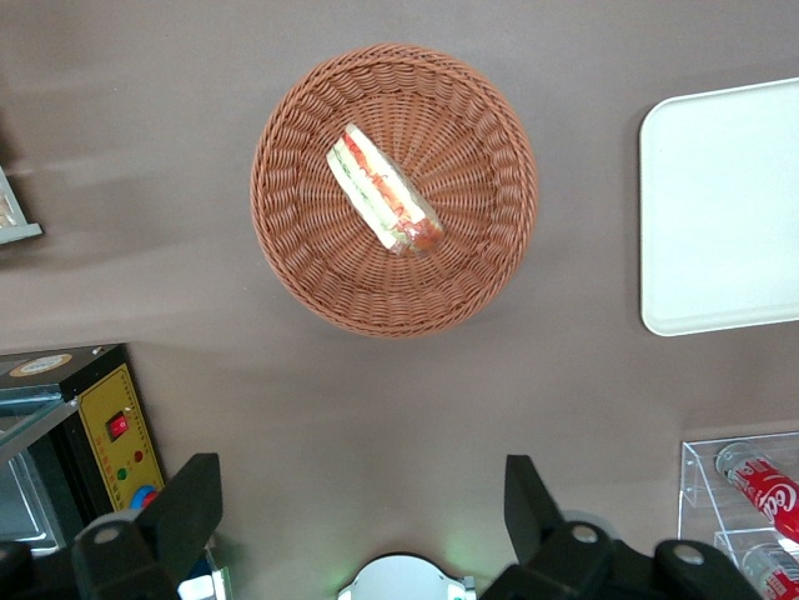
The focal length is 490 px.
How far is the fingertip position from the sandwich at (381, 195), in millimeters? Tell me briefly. The Euclidean distance from the gripper fingertips to the sandwich at (381, 195) is 324 millimeters.
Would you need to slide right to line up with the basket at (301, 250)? Nope
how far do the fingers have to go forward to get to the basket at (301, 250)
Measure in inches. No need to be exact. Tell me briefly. The approach-axis offset between the TCP and the basket at (301, 250) is 16 inches.
